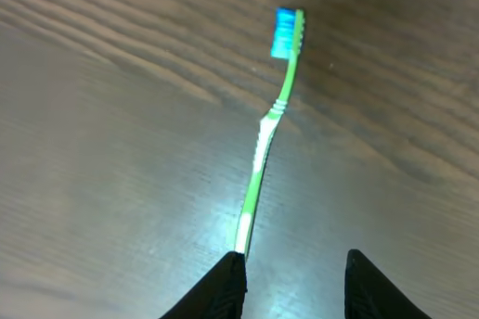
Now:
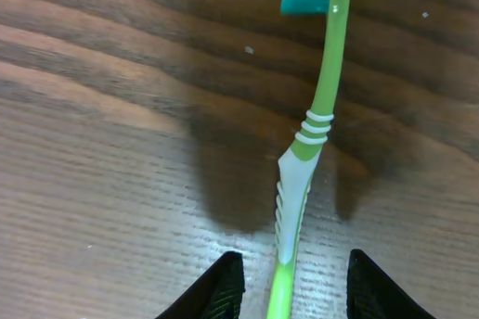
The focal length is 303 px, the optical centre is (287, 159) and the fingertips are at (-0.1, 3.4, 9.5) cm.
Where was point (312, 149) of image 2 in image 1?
[276, 116]
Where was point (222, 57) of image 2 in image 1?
[241, 70]
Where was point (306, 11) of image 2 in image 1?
[281, 57]
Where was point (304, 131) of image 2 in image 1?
[274, 108]
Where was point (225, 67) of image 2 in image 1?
[242, 75]
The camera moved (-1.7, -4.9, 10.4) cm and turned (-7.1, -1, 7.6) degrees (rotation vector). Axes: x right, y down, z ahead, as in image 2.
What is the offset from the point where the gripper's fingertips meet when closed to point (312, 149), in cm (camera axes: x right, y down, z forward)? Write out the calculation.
Match in image 1: (276, 116)
Lens distortion: small
Corrected for the turn = (276, 116) rotated by (7.1, 1, -7.6) degrees = (273, 79)
Shift in y = 79 − 149 = -70 px
Pixels from centre = 79 − 159 = -80 px
Depth = (focal length × move down − pixels from centre × move ahead) ÷ shift = (303 × (-4.9) − (-80) × 10.4) ÷ (-70) = (-1484.7 − (-832)) ÷ (-70) = -652.7 ÷ (-70) = 9.3 cm
Right of the camera = (x − centre x) × depth ÷ focal length = (312 − 287) × 9.3 ÷ 303 = 0.8 cm
Down from the camera = (y − centre y) × depth ÷ focal length = (149 − 159) × 9.3 ÷ 303 = -0.3 cm
Offset = (right, down, depth) − fingertips = (0.8, -0.3, 9.3) − (-0.1, 3.4, 9.5) = (0.9, -3.7, -0.2) cm
Would the fingertips close on that exact spot? no
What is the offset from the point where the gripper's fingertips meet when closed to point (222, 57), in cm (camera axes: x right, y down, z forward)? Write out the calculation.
Match in image 1: (241, 70)
Lens distortion: small
Corrected for the turn = (241, 70) rotated by (7.1, 1, -7.6) degrees = (230, 35)
Shift in y = 35 − 57 = -22 px
Pixels from centre = 35 − 159 = -124 px
Depth = (focal length × move down − pixels from centre × move ahead) ÷ shift = (303 × (-4.9) − (-124) × 10.4) ÷ (-22) = (-1484.7 − (-1289.6)) ÷ (-22) = -195.1 ÷ (-22) = 8.9 cm
Right of the camera = (x − centre x) × depth ÷ focal length = (222 − 287) × 8.9 ÷ 303 = -1.9 cm
Down from the camera = (y − centre y) × depth ÷ focal length = (57 − 159) × 8.9 ÷ 303 = -3.0 cm
Offset = (right, down, depth) − fingertips = (-1.9, -3.0, 8.9) − (-0.1, 3.4, 9.5) = (-1.8, -6.4, -0.6) cm
Would the fingertips close on that exact spot? no
